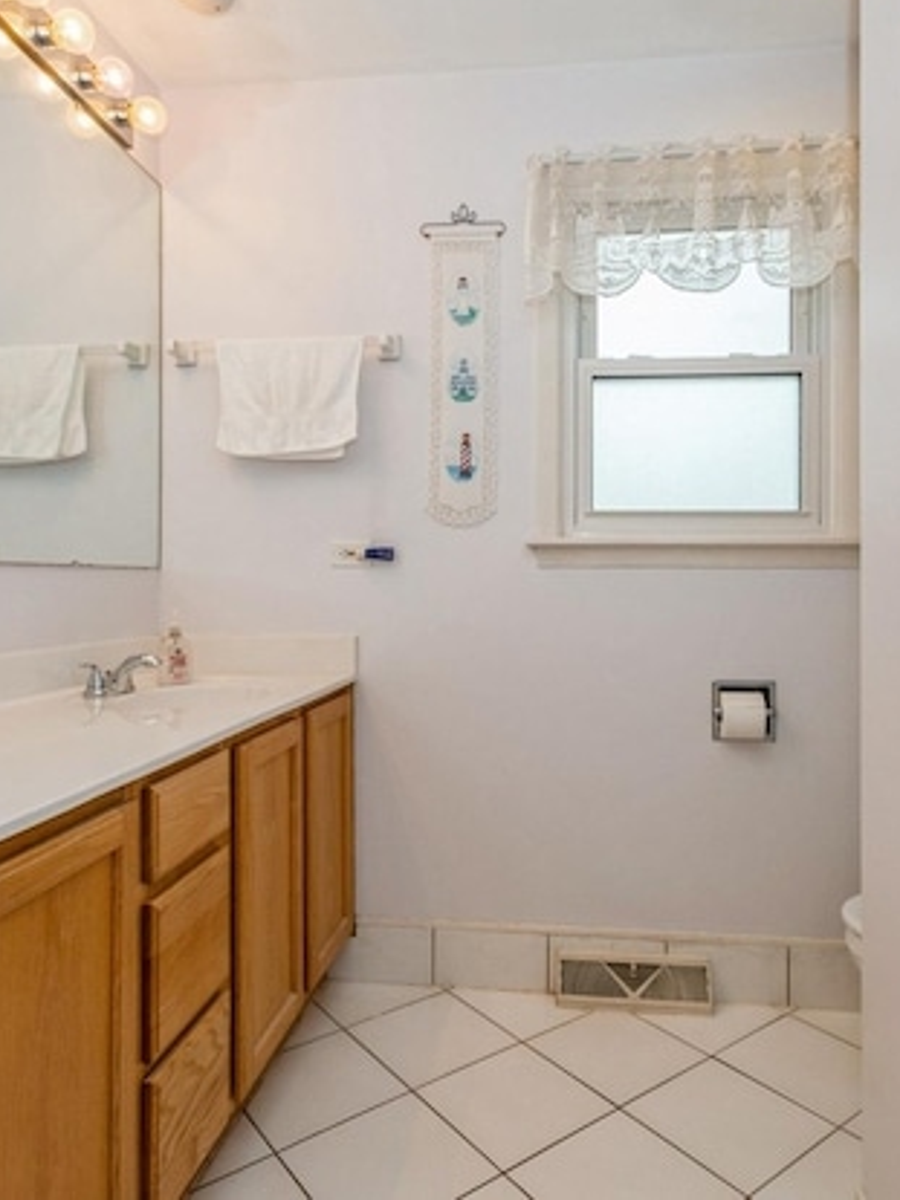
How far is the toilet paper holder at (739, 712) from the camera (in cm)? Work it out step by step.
Edges: (712, 711), (775, 711)
Physical size ≈ 16.0 cm
Size in the image = 775 − 712 = 63 px
Focal length ≈ 730 px
Distance from the camera = focal length × physical size / size in the image = 730 × 16.0 / 63 = 185.4 cm
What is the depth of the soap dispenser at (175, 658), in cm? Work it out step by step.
Edges: (170, 625), (178, 684)
Physical size ≈ 15.7 cm
Size in the image = √((178 − 170)² + (684 − 625)²) = 60 px
Distance from the camera = focal length × physical size / size in the image = 730 × 15.7 / 60 = 191.0 cm
